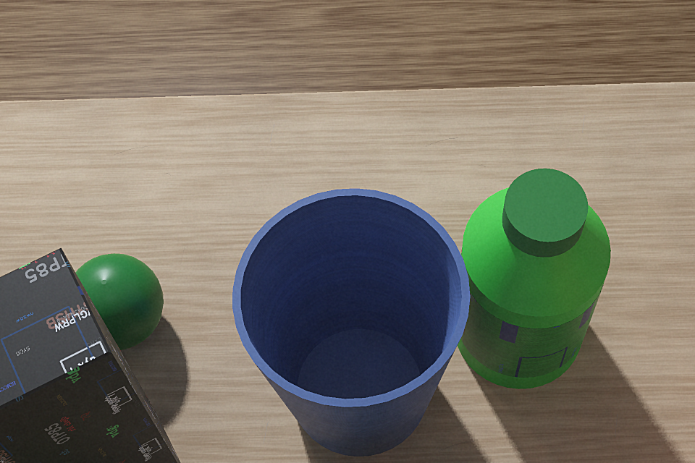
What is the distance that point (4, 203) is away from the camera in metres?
0.59

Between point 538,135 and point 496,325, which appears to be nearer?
point 496,325

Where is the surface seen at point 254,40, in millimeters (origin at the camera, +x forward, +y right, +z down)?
(1511, -114, -235)

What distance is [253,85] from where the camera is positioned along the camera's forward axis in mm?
1483

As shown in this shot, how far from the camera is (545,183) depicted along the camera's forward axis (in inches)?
17.62

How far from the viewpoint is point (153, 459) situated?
46.5cm

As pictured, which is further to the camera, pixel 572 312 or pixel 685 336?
pixel 685 336

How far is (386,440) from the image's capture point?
0.50 metres

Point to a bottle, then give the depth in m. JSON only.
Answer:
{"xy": [531, 278], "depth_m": 0.456}

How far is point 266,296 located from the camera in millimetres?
480

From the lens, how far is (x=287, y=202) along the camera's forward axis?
584 mm

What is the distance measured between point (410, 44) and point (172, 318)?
0.99 metres

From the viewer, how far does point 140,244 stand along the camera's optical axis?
0.58m

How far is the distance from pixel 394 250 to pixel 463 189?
106 millimetres

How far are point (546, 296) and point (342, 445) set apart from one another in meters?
0.11

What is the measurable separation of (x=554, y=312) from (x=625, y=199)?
13.4 cm

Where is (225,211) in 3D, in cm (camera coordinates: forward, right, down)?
(58.3, -5.8, -0.9)

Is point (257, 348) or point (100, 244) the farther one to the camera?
point (100, 244)
